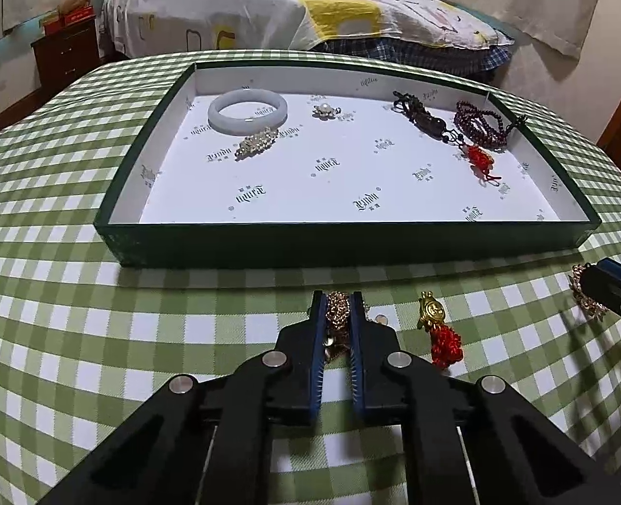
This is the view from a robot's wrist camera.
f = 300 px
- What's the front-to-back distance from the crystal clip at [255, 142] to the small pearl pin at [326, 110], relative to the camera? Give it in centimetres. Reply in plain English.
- From the camera, the small pearl pin at [326, 110] is more distant than the crystal clip at [255, 142] by 3.6 centimetres.
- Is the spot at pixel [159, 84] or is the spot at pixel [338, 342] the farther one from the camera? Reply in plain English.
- When the spot at pixel [159, 84] and the spot at pixel [338, 342] are compared by camera distance, the farther is the spot at pixel [159, 84].
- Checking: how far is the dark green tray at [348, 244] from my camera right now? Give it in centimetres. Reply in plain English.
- From the look of it, the dark green tray at [348, 244] is 13.9 centimetres from the camera.
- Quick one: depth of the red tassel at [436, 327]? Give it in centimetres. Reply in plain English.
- The red tassel at [436, 327] is at a depth of 13.4 centimetres.
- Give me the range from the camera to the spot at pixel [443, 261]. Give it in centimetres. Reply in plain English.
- Seen from the camera, the spot at pixel [443, 261] lies at a depth of 16.4 centimetres.
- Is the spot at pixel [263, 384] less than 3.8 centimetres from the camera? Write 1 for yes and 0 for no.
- 0
